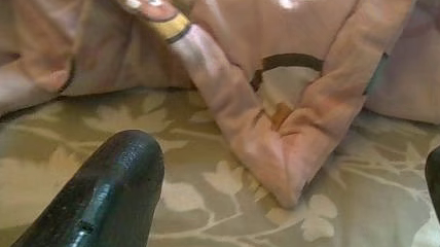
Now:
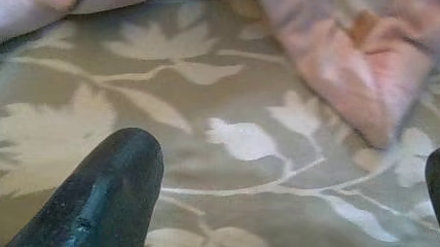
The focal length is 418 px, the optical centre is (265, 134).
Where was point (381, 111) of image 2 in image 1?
[286, 178]
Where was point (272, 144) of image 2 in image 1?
[201, 200]
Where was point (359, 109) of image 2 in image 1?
[272, 175]
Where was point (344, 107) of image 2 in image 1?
[261, 174]
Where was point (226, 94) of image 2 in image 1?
[171, 160]
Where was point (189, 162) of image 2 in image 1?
hidden
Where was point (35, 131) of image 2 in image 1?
[16, 179]
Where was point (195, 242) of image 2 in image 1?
out of view
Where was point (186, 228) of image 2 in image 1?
out of view
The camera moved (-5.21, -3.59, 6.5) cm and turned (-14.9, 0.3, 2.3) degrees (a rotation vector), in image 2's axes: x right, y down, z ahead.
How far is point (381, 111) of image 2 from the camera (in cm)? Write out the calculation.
Match in image 1: (286, 178)
Lens distortion: small
Corrected for the turn = (286, 178) rotated by (14.9, -0.3, -2.3) degrees = (283, 68)
Parallax in x = 283 - 381 = -98 px
Pixels from centre = 283 - 265 = 18 px
Depth = (focal length * move right - pixels from centre * move ahead) / parallax = (418 * (-5.21) - 18 * 6.5) / (-98) = (-2177.78 - 117) / (-98) = -2294.78 / (-98) = 23.4 cm
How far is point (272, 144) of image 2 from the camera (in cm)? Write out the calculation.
Match in image 1: (201, 200)
Lens distortion: small
Corrected for the turn = (201, 200) rotated by (14.9, -0.3, -2.3) degrees = (200, 93)
Parallax in x = 200 - 272 = -72 px
Pixels from centre = 200 - 265 = -65 px
Depth = (focal length * move right - pixels from centre * move ahead) / parallax = (418 * (-5.21) - (-65) * 6.5) / (-72) = (-2177.78 - (-422.5)) / (-72) = -1755.28 / (-72) = 24.4 cm
